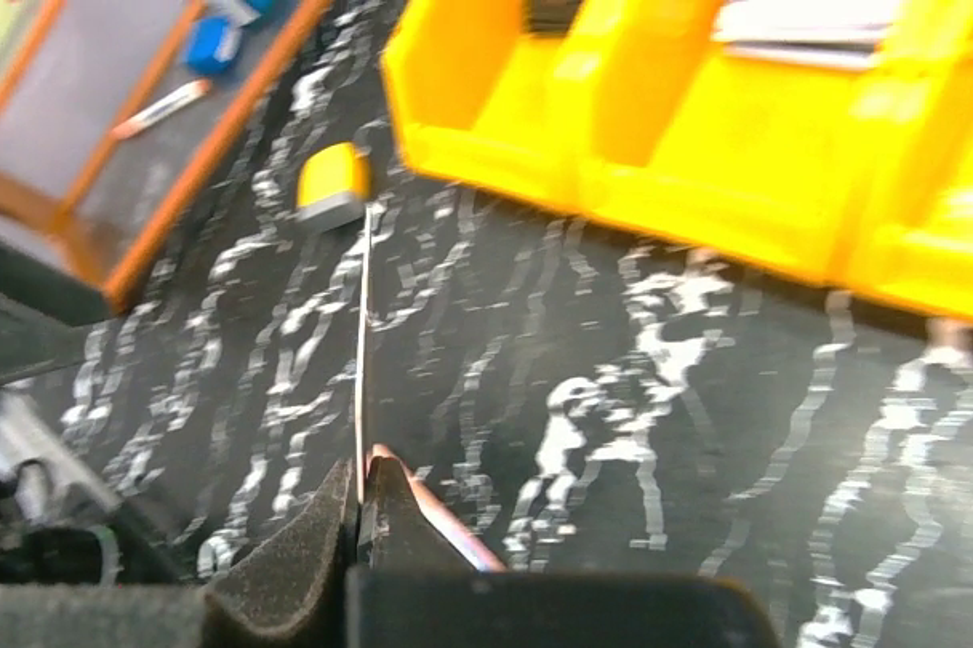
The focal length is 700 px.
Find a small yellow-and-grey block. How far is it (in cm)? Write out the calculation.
Position in the image: (332, 184)
Endpoints: (332, 146), (332, 228)
Apparent span = 228 - 146 = 82 px
Real span ≈ 5.5 cm
Depth = focal length × real span / apparent span = 700 × 5.5 / 82 = 47.0 cm
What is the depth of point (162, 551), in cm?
50.9
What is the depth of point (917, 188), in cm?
24.4
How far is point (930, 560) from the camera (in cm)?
24.7
